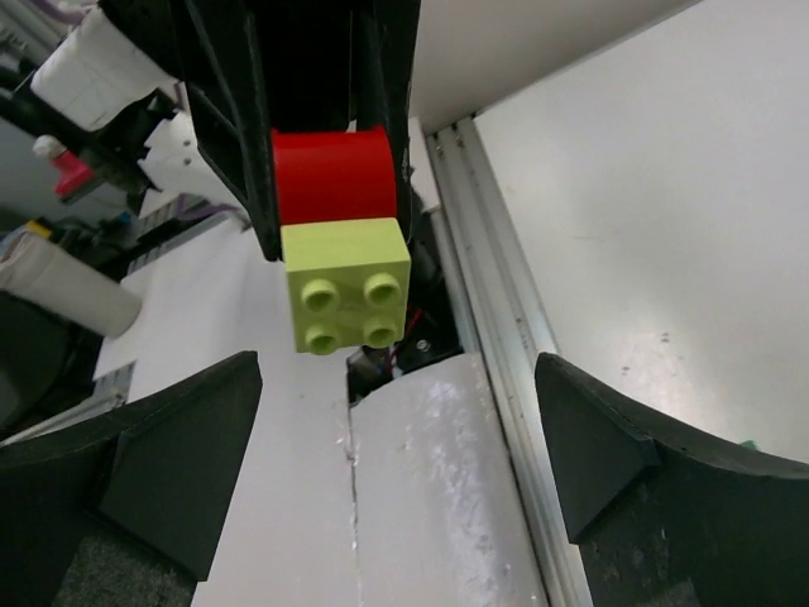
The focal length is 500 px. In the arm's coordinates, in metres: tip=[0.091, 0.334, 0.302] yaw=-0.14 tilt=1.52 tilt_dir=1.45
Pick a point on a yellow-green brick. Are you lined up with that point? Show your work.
Yellow-green brick: at (346, 266)
Where the gripper would land if lowered straight down: (396, 363)
Error right in the image ≈ 0.006 m (measured parallel to the ground, though from here the point appears left of the landing spot)
Error up in the image ≈ 0.006 m
Image right, in the arm's axes = (cos(yaw), sin(yaw)) = (cos(-0.14), sin(-0.14)) = (0.990, -0.140)
Image up, in the arm's axes = (-sin(yaw), cos(yaw)) = (0.140, 0.990)
Move = error right × image right + error up × image up = 0.006 × (0.990, -0.140) + 0.006 × (0.140, 0.990) = (0.007, 0.005) m
Target = tip + move = (0.091, 0.334) + (0.007, 0.005) = (0.098, 0.339) m
Distance to move = √(0.007² + 0.005²) = 0.009 m
Lined up (within 0.02 m)? 0.009 < 0.02, so yes
